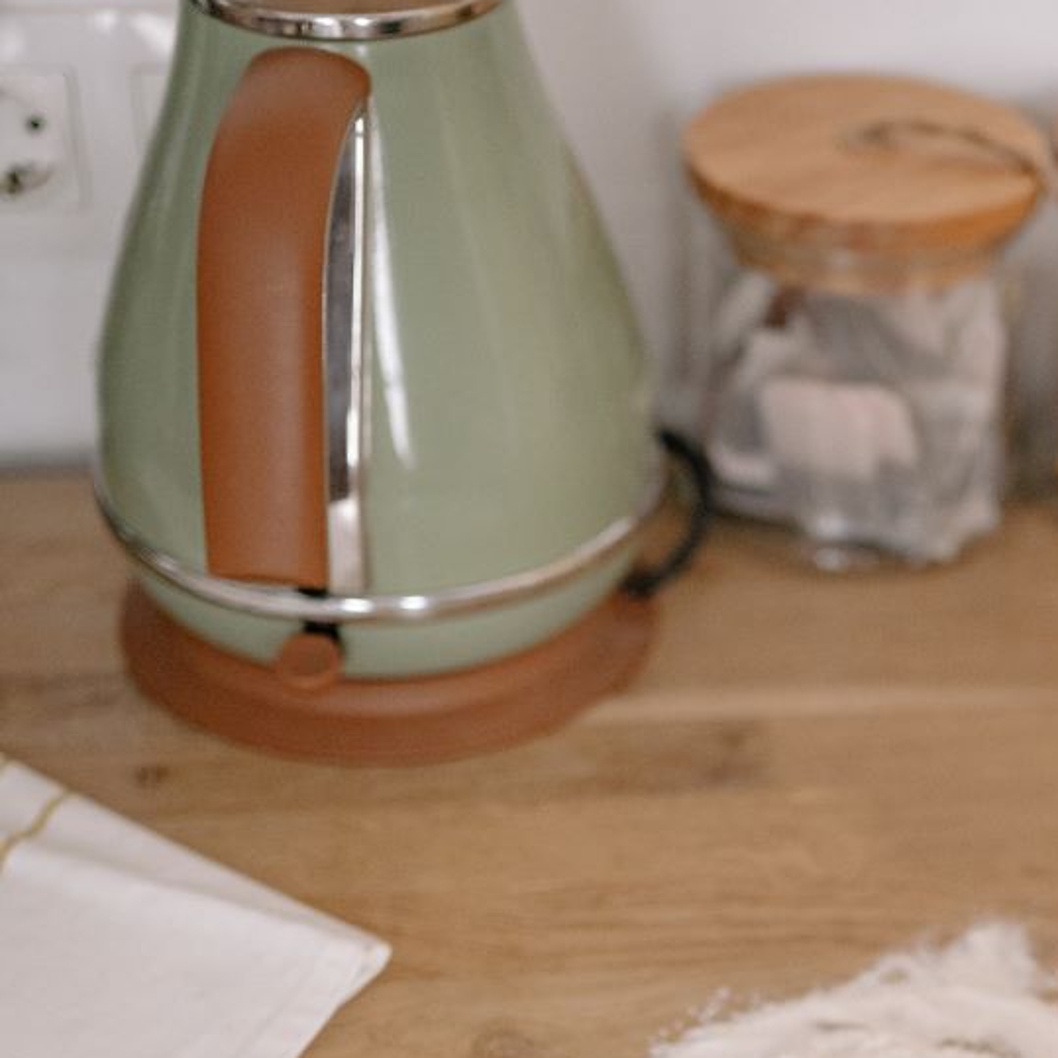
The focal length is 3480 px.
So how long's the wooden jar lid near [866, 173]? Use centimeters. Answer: In the real world, the longest dimension of the wooden jar lid near [866, 173] is about 10.2 cm.
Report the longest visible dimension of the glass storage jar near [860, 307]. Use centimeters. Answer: Along its longest axis, the glass storage jar near [860, 307] measures 14.0 cm.
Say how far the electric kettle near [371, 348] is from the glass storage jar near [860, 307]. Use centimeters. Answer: The segment joining the electric kettle near [371, 348] and the glass storage jar near [860, 307] has a length of 17.6 cm.
